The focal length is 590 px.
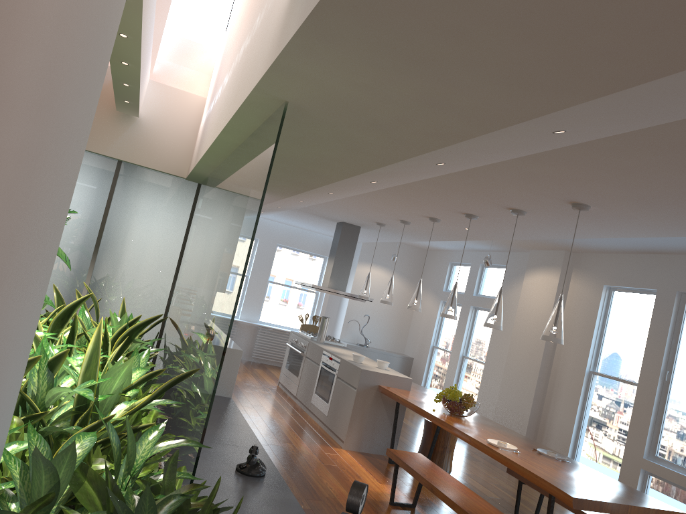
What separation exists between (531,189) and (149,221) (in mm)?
3612

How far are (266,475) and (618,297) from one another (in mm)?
4883

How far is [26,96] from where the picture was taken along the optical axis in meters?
1.54

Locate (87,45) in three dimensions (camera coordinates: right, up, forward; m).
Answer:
(-0.70, 0.58, 1.62)

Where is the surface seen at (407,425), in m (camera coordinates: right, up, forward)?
(0.88, -2.30, 8.08)

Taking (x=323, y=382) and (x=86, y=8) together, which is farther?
(x=323, y=382)

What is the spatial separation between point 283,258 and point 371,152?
7.95m

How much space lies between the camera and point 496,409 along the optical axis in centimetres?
790

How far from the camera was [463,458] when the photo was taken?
22.7 feet

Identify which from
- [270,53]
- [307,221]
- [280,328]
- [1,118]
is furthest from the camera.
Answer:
[280,328]

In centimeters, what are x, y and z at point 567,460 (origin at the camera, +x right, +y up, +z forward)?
(168, -153, 446)

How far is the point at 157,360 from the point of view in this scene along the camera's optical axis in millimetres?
5426

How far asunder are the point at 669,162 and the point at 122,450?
9.64 ft

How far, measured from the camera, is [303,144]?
3.28 meters

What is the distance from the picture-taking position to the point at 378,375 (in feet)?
20.1

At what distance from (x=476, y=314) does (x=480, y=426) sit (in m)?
4.38

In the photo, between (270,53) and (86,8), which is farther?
(270,53)

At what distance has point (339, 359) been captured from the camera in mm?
6697

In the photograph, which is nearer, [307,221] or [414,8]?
[414,8]

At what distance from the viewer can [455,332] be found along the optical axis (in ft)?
32.0

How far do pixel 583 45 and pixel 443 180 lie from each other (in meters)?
2.94

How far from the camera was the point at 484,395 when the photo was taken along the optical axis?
8.43 m

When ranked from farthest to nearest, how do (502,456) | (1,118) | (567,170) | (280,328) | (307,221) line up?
(280,328), (307,221), (502,456), (567,170), (1,118)
